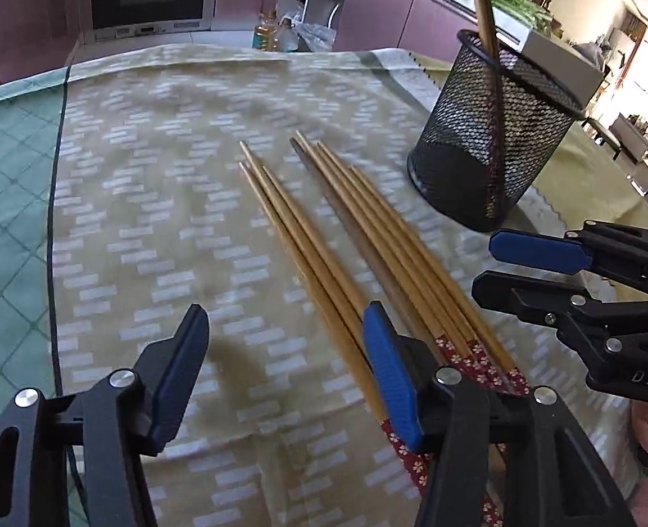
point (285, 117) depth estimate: 212 mm.
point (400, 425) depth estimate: 80 mm.
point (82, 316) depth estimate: 112 mm.
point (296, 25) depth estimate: 1433 mm.
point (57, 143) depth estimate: 152 mm.
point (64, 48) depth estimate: 1182 mm.
